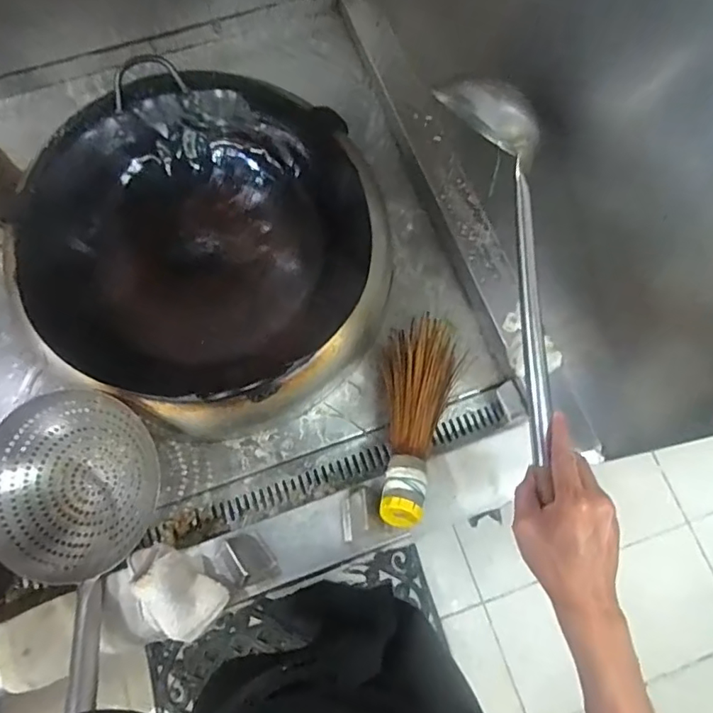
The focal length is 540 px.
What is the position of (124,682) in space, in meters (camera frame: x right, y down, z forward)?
(-0.563, 0.790, 1.308)

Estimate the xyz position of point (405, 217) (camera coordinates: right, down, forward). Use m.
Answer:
(0.079, -0.227, 0.880)

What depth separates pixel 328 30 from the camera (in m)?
0.958

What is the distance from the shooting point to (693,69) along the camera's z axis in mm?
581

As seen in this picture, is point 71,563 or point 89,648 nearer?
point 89,648

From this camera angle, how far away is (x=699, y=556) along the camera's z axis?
1.440 meters

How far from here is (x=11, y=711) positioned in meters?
1.275

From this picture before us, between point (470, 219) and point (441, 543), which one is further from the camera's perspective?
point (441, 543)

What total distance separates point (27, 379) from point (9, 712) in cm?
99.3

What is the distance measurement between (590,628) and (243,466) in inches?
19.74

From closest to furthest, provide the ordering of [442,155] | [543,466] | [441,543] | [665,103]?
[543,466] < [665,103] < [442,155] < [441,543]

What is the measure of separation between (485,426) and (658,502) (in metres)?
0.946

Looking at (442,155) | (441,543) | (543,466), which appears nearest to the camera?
(543,466)

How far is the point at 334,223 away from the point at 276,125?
16.3 centimetres

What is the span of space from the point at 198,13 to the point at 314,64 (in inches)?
9.25

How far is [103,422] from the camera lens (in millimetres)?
751

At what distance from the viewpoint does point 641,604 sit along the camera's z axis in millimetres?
1447

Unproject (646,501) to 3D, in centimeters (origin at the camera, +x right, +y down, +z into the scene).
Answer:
(78.4, 39.3, 146.0)

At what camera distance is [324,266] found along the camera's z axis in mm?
701

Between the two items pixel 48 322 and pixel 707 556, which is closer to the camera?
pixel 48 322

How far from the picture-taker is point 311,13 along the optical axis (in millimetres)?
956

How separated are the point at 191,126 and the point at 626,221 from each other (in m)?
0.600

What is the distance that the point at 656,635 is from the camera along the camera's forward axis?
1430mm
